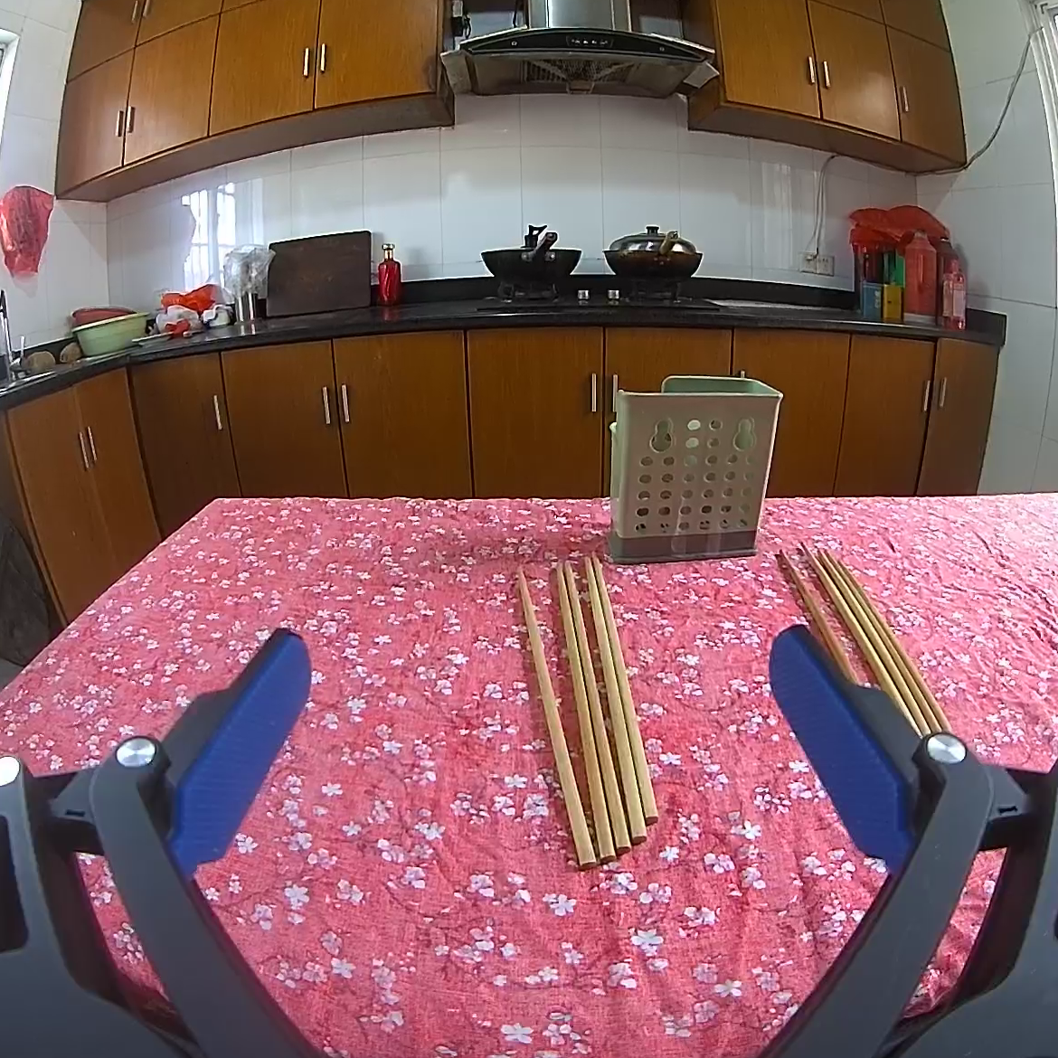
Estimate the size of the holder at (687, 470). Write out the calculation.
True span: about 15.3 cm
Edge pixels: (693, 559), (698, 376)
Span in pixels = sqrt((698 - 693)^2 + (559 - 376)^2) = 183 px
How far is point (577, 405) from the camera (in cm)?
150.9
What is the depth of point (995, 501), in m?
0.54
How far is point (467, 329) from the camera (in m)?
1.42
